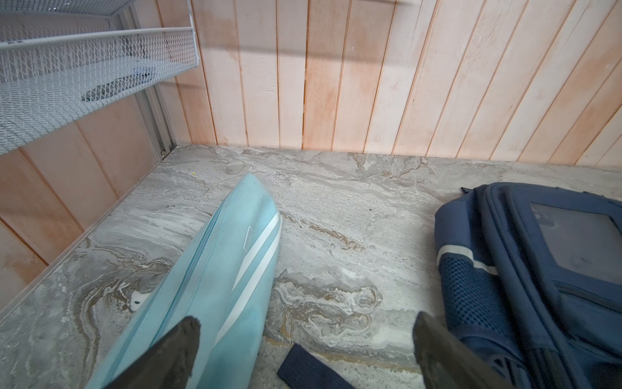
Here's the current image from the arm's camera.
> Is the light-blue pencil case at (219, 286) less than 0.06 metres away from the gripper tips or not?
no
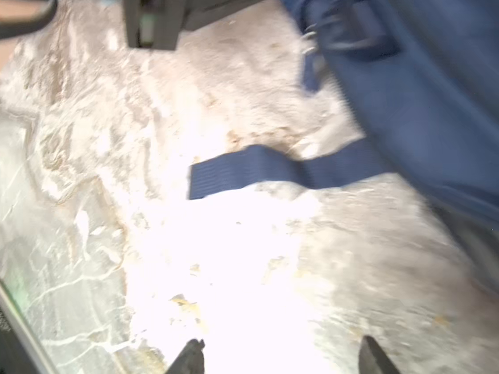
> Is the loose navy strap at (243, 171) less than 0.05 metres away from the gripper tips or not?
no
